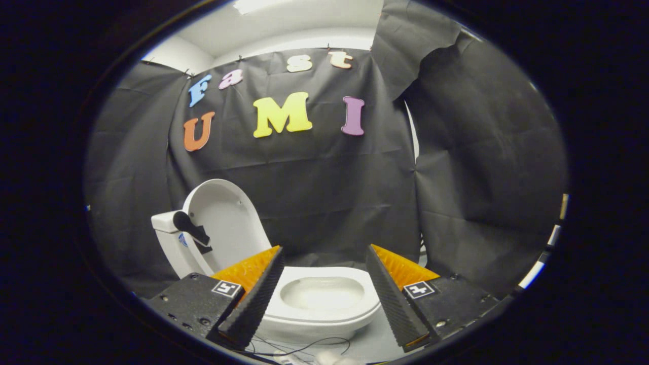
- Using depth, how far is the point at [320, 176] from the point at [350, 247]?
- 519 millimeters or so.
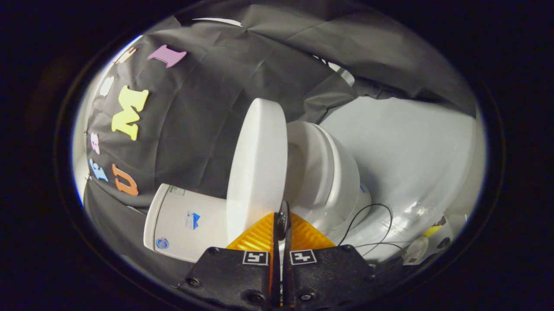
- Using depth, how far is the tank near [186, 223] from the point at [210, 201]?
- 163 millimeters or so.
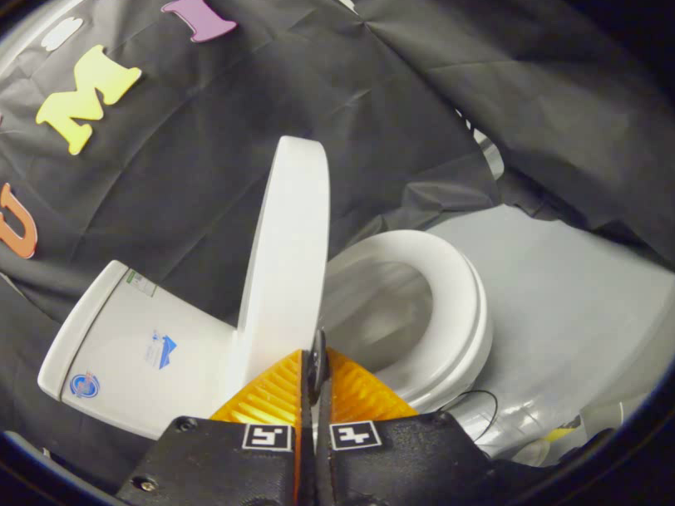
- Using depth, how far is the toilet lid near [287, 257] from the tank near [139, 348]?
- 420 millimeters or so.
